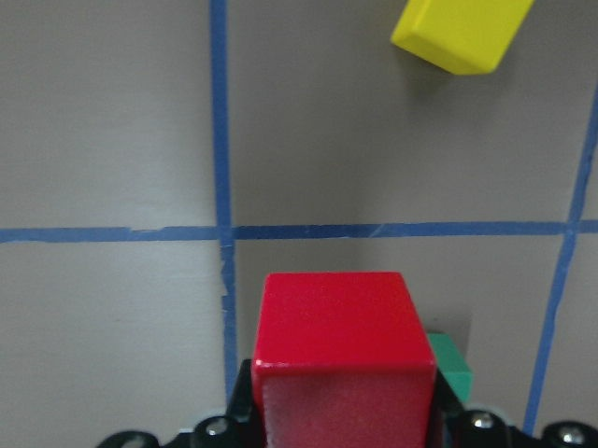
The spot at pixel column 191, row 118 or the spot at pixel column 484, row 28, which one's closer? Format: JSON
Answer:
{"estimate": "spot at pixel column 484, row 28"}
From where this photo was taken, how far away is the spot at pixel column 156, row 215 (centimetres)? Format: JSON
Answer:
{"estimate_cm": 28.9}
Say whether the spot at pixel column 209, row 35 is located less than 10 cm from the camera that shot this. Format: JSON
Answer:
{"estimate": false}
